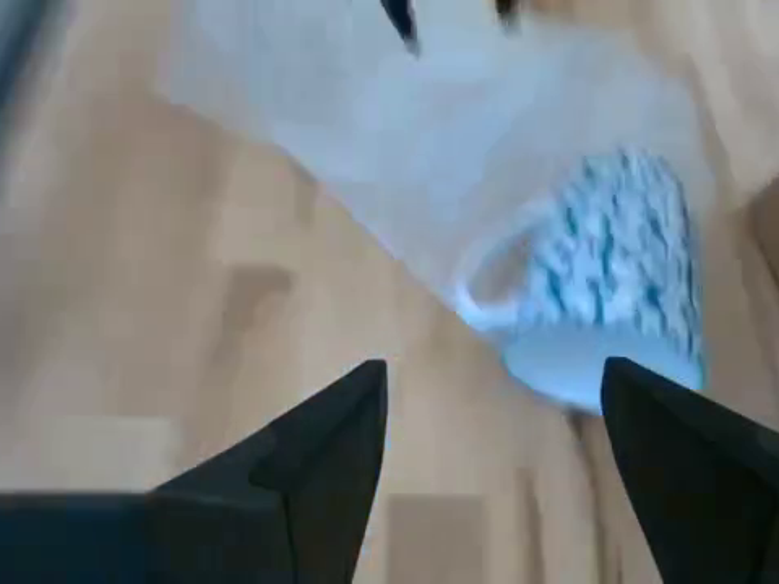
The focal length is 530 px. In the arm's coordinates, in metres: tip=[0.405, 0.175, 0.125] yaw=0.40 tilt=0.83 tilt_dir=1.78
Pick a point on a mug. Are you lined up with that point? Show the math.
Mug: pixel (588, 268)
Spot straight below the gripper: (416, 469)
Offset right in the picture ~ 0.058 m
Offset up in the picture ~ 0.071 m
Picture right, in the arm's axes = (cos(yaw), sin(yaw)) = (cos(0.40), sin(0.40)) = (0.921, 0.389)
Picture up, in the arm's axes = (-sin(yaw), cos(yaw)) = (-0.389, 0.921)
Move = offset right * picture right + offset up * picture up = 0.058 * (0.921, 0.389) + 0.071 * (-0.389, 0.921) = (0.026, 0.088) m
New position = tip + move = (0.405, 0.175) + (0.026, 0.088) = (0.431, 0.263) m
Length of the move = sqrt(0.026**2 + 0.088**2) = 0.092 m
Lined up (within 0.02 m)? 0.092 >= 0.02, so no
